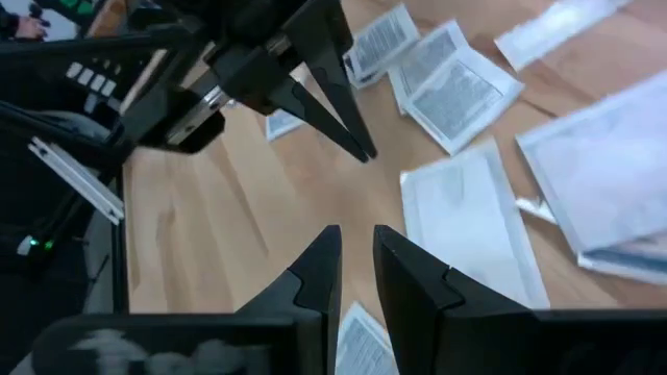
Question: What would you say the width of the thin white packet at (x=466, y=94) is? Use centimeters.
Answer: 4.9 cm.

